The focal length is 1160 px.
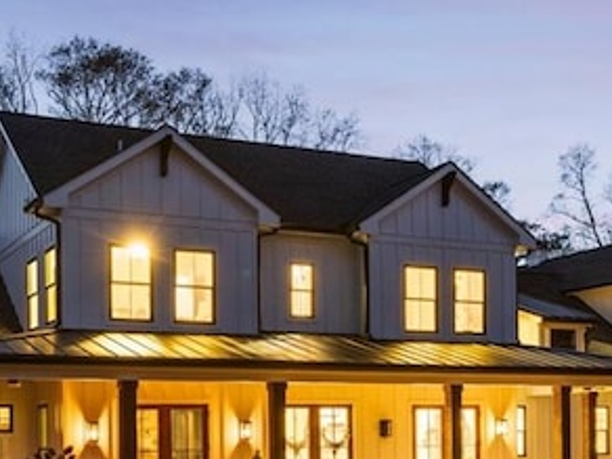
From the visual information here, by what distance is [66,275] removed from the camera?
62.0 ft

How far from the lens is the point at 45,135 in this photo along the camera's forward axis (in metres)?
21.9

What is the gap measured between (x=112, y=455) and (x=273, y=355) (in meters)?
3.19

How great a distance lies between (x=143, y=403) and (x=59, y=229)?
316cm

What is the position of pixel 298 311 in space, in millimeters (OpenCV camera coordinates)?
(-133, 1506, 21325)

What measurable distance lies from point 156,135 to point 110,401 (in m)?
4.51

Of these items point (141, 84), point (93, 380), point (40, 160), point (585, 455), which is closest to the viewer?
point (93, 380)

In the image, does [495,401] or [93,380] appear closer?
[93,380]

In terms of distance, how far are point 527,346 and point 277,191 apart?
5.82 metres

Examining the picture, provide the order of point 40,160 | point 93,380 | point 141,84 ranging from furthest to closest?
point 141,84 → point 40,160 → point 93,380

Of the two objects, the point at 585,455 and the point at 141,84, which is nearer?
the point at 585,455

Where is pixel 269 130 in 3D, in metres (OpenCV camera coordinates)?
(-1.27, -3.42, 40.59)

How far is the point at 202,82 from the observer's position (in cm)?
3847

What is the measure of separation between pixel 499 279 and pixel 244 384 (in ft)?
19.8

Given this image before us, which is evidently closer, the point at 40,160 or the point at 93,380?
the point at 93,380

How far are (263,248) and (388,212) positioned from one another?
97.3 inches

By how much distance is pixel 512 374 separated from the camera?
1953 centimetres

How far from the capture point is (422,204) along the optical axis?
22.2m

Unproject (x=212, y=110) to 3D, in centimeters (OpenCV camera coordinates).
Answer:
(-310, -397, 3897)

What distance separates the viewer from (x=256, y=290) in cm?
2061

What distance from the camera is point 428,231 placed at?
22249mm

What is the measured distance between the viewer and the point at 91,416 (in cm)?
1876

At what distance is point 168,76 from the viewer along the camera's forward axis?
37.5 metres
